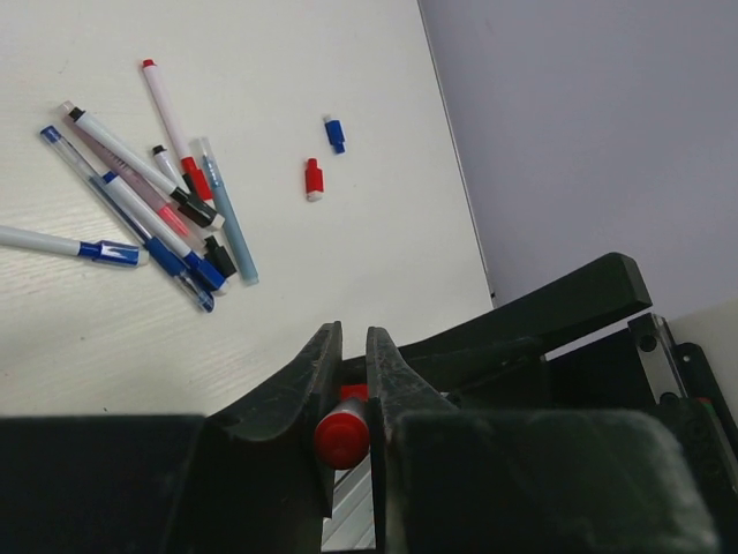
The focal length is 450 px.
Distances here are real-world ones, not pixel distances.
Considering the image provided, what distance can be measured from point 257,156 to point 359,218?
0.459 ft

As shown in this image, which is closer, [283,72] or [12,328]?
[12,328]

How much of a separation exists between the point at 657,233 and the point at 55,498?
766 mm

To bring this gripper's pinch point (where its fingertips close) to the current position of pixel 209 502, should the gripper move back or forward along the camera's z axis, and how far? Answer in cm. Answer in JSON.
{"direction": "back", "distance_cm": 11.2}

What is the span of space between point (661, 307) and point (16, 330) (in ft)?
2.50

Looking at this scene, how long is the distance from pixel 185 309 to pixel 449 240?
428 mm

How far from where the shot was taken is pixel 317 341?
12.5 centimetres

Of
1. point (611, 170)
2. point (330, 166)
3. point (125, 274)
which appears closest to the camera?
point (125, 274)

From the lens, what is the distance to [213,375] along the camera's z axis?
329 mm

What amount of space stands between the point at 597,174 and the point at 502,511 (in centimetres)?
74.5

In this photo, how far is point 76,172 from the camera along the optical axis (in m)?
0.27

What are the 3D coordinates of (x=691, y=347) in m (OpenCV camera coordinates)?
(0.114, 0.023, 0.160)

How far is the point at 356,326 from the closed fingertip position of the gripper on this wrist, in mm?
318

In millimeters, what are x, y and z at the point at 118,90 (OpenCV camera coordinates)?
(-171, -129, 300)

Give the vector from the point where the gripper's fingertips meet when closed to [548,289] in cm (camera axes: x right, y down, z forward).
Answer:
(7.1, -1.4, 1.7)

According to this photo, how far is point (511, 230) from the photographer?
2.514ft

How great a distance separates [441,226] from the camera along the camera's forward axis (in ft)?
2.12

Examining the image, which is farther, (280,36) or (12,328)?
(280,36)

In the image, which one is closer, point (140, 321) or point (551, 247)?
point (140, 321)

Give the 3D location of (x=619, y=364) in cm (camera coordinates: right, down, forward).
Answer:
(9.5, 3.1, 17.2)

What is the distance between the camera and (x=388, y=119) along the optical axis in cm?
56.7

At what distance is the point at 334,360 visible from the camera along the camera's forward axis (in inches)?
4.47

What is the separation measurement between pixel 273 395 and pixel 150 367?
0.801ft

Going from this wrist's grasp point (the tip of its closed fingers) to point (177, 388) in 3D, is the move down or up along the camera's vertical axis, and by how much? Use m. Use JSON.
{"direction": "down", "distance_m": 0.055}

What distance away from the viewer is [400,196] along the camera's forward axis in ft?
1.87

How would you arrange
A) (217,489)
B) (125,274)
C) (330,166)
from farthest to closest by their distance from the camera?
(330,166)
(125,274)
(217,489)

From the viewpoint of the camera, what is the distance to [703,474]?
12.6 cm
